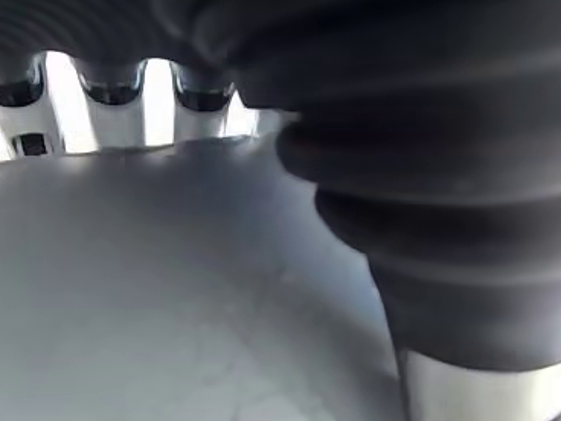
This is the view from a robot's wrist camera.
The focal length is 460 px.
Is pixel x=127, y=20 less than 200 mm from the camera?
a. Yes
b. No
a
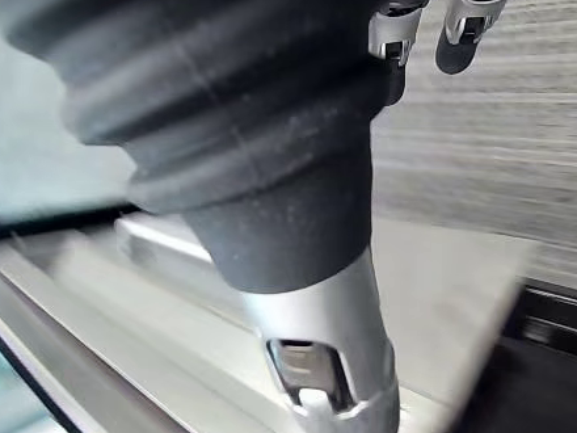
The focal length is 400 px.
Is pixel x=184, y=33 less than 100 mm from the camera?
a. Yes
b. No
a
